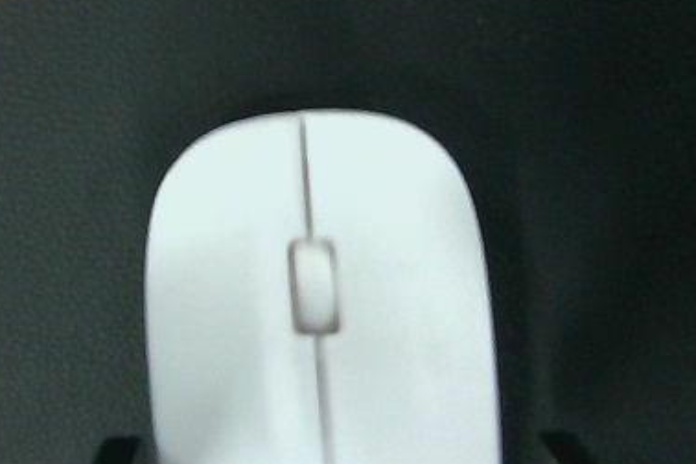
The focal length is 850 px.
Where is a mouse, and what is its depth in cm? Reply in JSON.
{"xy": [324, 376], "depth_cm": 14.5}
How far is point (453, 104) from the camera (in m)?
0.15
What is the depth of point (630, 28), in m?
0.15
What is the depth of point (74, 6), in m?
0.15
